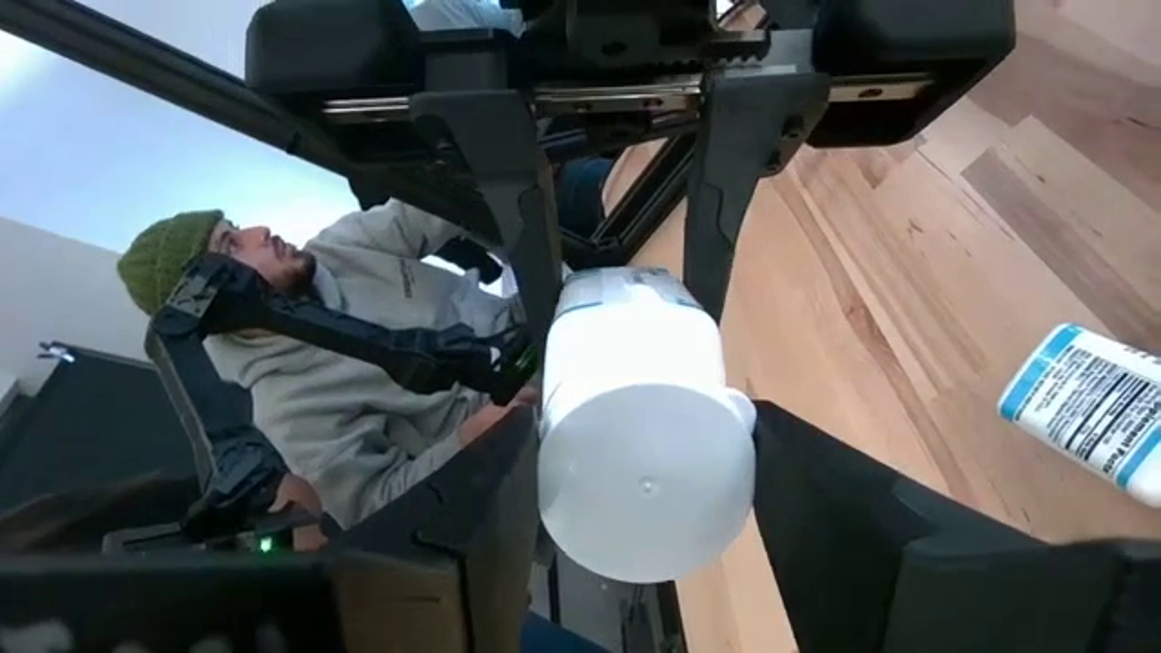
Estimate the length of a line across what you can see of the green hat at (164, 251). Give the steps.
Real size ≈ 16.2 cm
Opposite edges: (131, 295), (194, 213)
Size in the image = √((194 − 131)² + (295 − 213)²) = 103 px
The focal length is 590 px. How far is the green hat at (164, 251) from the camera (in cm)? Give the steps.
Distance from the camera = focal length × real size / size in the image = 590 × 16.2 / 103 = 92.8 cm
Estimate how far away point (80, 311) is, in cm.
194.5
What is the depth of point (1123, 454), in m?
0.216
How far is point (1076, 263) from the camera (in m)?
0.287
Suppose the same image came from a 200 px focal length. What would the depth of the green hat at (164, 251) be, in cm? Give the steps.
Distance from the camera = focal length × real size / size in the image = 200 × 16.2 / 103 = 31.5 cm
